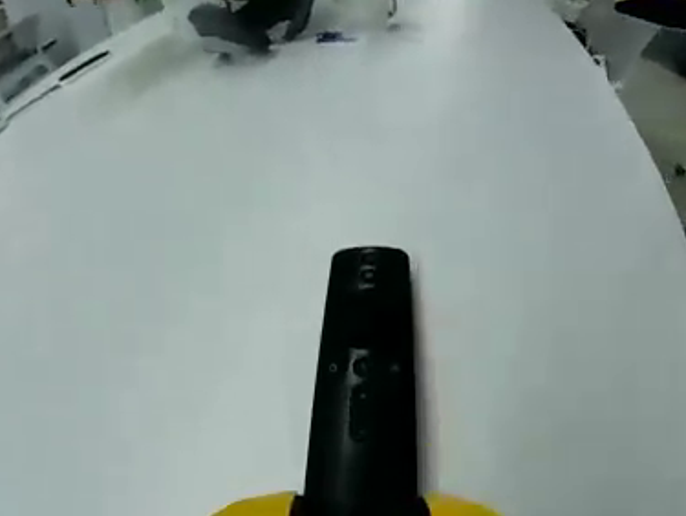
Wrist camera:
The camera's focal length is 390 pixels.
How far from the surface at 681,262 is the surface at 251,118? Report lengths in inches.
Answer: 14.1
What depth does the camera see the surface at 251,118 at? Report lengths in inches.
Answer: 12.6
Tell me how far into the scene the surface at 452,46 sits, measured from the camera. Report lengths in inches.
Answer: 17.1
Please identify which of the surface at 568,494 and the surface at 589,326 is nearest the camera.
Answer: surface at 568,494
From where this photo was taken, how far away is the surface at 681,262? Report lengths in inches.
Answer: 7.5
